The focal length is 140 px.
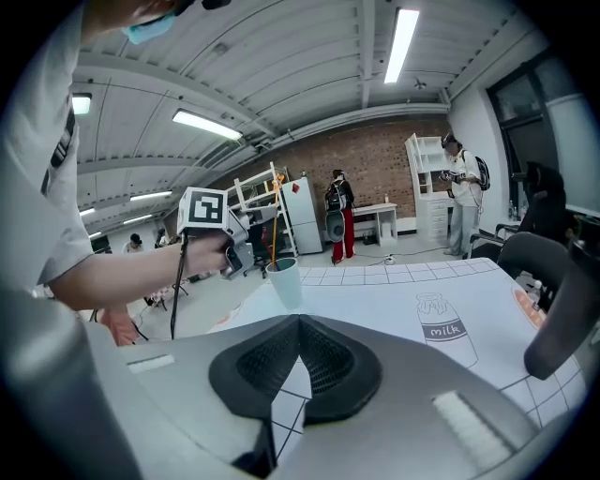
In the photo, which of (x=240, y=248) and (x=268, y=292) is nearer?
(x=240, y=248)

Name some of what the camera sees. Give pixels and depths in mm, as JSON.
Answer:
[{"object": "pale cup", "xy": [284, 279], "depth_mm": 325}]

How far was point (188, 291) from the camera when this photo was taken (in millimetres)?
2632

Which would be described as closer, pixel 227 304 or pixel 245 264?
pixel 245 264

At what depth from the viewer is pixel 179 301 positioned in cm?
224.9

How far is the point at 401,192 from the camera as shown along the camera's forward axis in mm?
2493

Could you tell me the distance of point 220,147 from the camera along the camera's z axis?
245.9cm

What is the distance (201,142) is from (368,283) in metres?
3.600

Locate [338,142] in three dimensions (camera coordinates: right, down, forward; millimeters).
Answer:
(810, -2149, 2580)

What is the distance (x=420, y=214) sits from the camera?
2260mm

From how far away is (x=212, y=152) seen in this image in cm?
256.2

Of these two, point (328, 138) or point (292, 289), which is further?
point (328, 138)

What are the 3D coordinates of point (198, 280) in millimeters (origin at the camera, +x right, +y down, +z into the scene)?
(-2608, 957, 3091)

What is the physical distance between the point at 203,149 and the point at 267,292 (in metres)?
3.648

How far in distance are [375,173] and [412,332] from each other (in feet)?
10.342

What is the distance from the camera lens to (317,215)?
9.652 feet

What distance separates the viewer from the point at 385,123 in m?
2.133

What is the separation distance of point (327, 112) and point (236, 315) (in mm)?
3684
